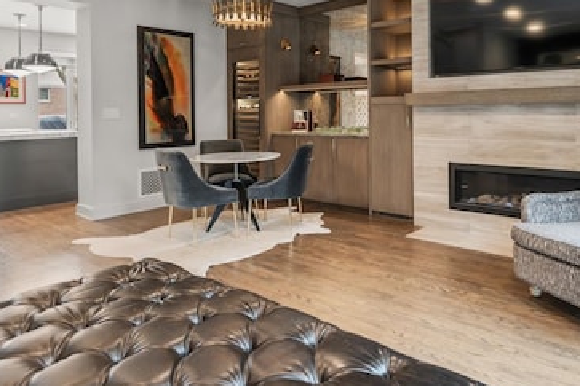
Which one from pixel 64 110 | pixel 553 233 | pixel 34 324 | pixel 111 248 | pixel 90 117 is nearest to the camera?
pixel 34 324

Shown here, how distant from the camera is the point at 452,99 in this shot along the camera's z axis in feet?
13.1

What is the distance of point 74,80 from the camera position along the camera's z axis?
30.3ft

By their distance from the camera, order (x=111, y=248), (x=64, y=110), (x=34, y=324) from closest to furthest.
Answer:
(x=34, y=324) → (x=111, y=248) → (x=64, y=110)

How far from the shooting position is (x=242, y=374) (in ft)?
4.16

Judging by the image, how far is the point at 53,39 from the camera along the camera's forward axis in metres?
8.72

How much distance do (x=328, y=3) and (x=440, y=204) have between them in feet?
10.6

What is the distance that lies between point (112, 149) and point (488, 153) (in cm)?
416

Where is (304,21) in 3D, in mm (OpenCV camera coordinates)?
(219, -2458, 6355)

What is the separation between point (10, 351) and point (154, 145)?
4745mm

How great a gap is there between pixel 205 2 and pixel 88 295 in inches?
202

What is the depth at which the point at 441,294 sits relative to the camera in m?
2.89

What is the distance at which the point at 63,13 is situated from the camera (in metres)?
7.19

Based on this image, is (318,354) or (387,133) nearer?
(318,354)

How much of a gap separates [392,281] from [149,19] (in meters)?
4.43

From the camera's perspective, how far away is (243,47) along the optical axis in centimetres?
634

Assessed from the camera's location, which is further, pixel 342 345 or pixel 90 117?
pixel 90 117

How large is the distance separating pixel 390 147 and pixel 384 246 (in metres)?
1.32

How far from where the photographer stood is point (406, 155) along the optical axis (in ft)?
15.4

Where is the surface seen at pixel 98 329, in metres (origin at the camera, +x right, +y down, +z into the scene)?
(-0.55, 0.39, 1.51)

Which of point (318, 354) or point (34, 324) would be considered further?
point (34, 324)

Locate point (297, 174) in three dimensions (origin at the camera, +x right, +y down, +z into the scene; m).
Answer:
(0.10, -0.19, 4.51)

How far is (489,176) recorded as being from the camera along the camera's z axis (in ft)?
13.3
